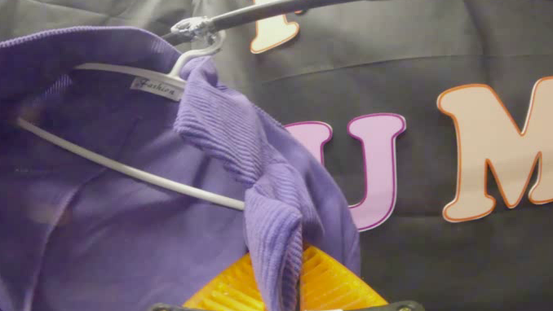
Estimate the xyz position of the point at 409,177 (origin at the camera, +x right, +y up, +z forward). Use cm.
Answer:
(25.9, -5.3, 46.7)

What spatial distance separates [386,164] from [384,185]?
48mm

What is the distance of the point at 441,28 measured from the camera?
0.430 metres

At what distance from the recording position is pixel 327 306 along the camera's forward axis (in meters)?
0.080

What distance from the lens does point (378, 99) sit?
50.3 cm

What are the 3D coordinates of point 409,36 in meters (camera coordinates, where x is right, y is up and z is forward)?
(0.298, 0.295, 0.469)

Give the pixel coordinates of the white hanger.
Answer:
(126, 171)

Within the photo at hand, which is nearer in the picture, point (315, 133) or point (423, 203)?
point (423, 203)

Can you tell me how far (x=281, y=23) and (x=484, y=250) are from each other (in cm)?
81.4

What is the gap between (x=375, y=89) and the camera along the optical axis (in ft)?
1.661

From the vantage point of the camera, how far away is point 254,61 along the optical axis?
2.201ft

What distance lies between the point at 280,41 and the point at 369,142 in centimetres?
38.8

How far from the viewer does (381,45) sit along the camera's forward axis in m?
0.502

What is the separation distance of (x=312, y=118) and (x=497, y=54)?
0.464 m

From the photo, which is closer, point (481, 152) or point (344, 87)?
point (481, 152)

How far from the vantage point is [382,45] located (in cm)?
50.2

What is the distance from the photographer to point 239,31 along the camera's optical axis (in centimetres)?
69.0
